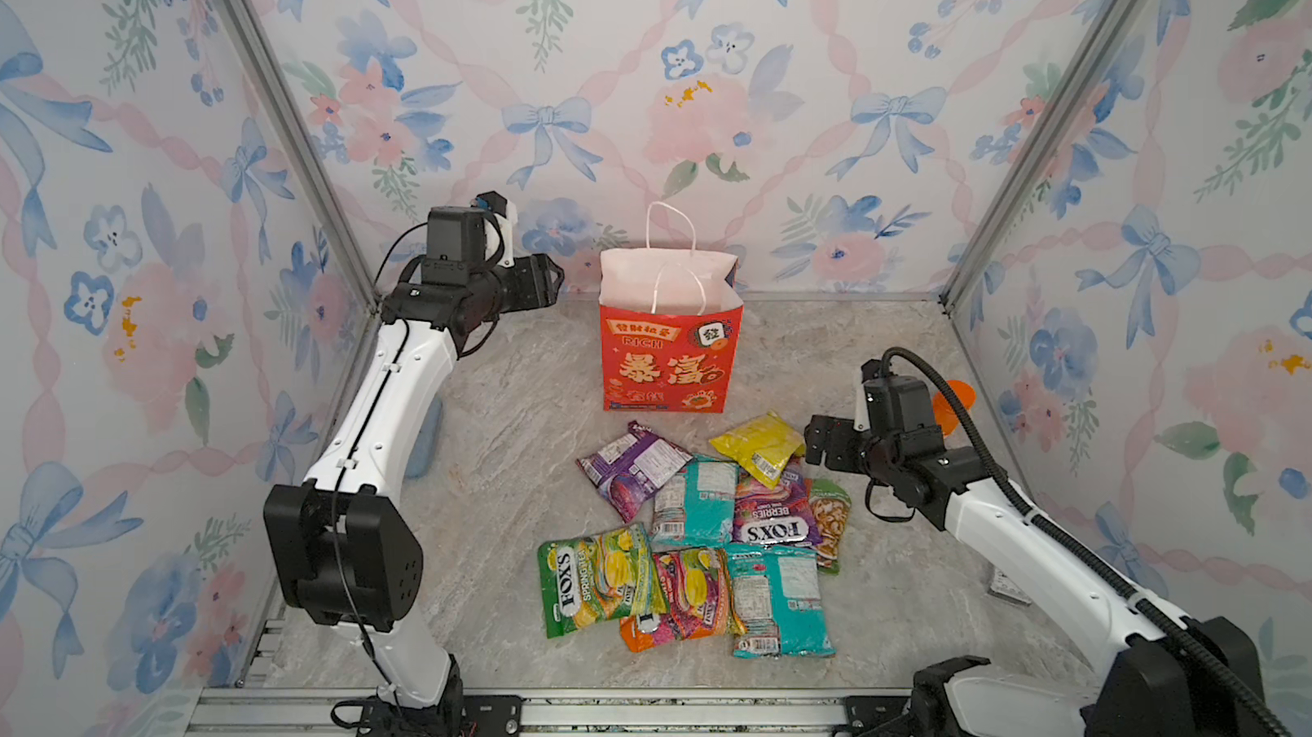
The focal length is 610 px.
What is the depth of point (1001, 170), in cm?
105.0
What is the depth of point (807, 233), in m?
1.160
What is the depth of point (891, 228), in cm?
114.8
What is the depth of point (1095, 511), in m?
0.887
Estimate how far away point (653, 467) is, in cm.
94.6
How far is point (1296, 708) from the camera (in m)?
0.610
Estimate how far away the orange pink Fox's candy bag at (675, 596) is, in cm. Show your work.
Physical span ≈ 12.2 cm
Endpoints: (675, 550), (675, 643)
Span in the image = 643 − 550 = 93 px
Distance from the camera = focal length × physical span ÷ span in the image = 610 × 12.2 ÷ 93 = 80.0 cm
